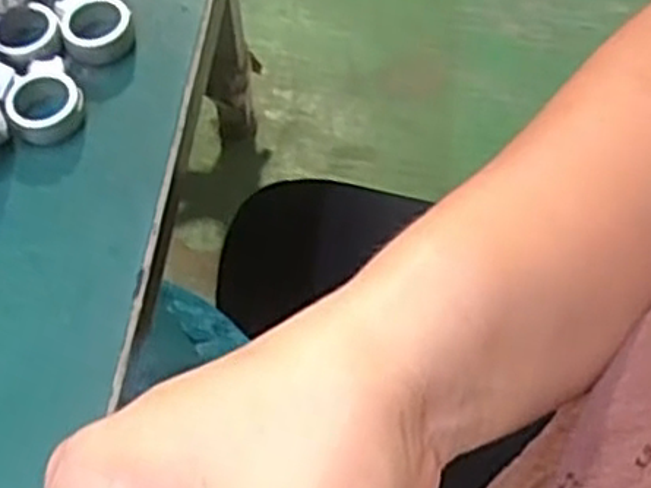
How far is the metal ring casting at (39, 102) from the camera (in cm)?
32.3
